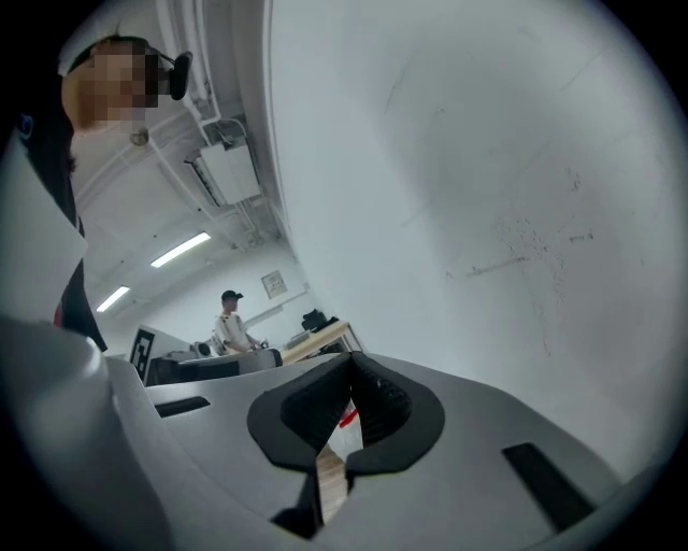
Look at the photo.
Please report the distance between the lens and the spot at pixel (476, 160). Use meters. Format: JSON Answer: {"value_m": 0.133}
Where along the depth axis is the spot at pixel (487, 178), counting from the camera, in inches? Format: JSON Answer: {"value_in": 5.2}
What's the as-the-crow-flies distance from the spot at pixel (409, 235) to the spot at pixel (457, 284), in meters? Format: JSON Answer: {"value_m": 0.128}
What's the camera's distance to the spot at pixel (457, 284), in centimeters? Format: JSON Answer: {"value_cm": 24.5}
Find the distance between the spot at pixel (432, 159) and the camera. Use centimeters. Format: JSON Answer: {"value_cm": 18.2}
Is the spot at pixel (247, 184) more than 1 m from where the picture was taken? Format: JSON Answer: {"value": true}
